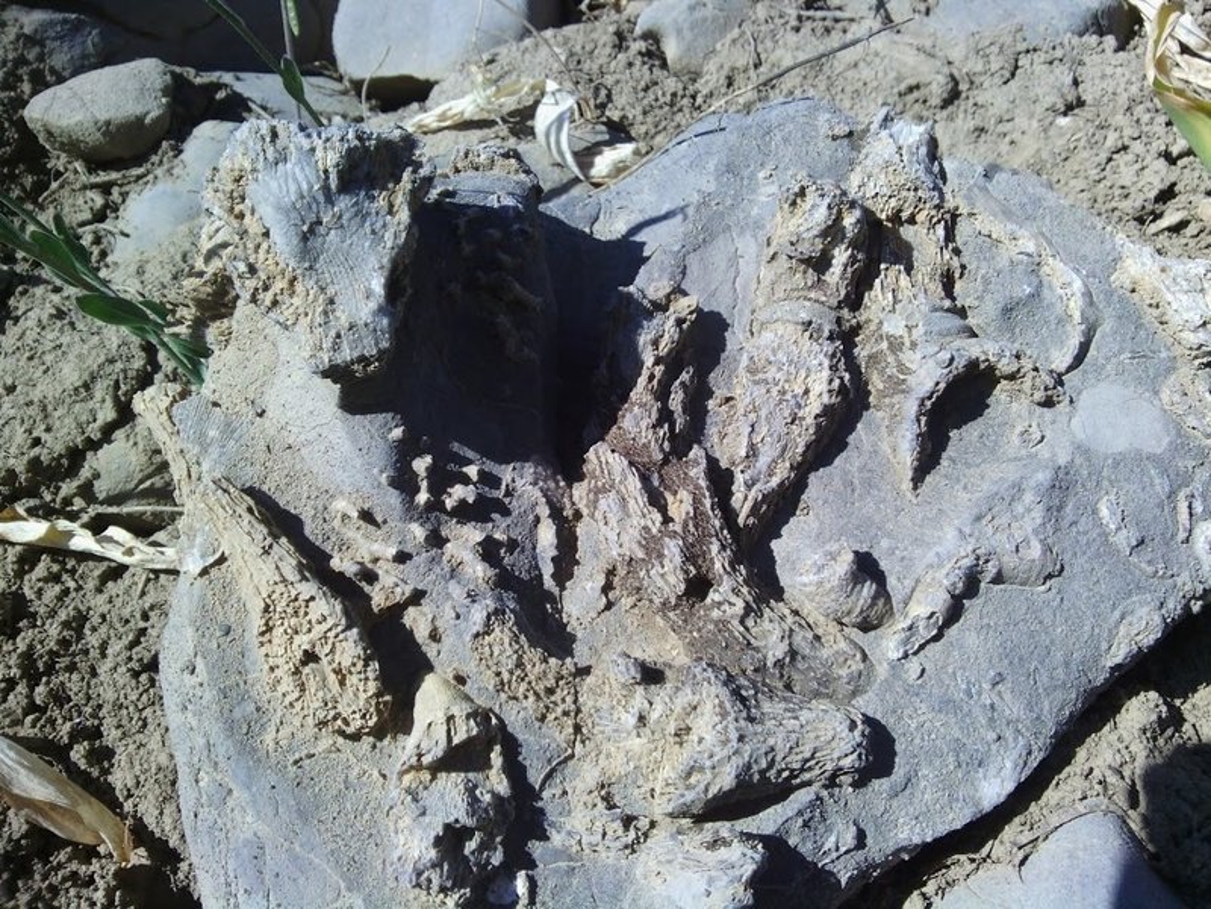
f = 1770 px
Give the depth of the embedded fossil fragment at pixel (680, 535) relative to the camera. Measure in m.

I'd estimate 0.410 m.

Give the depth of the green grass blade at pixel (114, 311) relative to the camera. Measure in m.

I'd estimate 0.436 m.

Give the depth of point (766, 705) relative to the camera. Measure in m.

I'd estimate 0.395 m.

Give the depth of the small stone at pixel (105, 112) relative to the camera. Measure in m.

I'd estimate 0.536 m.

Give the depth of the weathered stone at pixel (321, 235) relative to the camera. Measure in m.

I'd estimate 0.377 m.

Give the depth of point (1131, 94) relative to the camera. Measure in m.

I'd estimate 0.538 m.

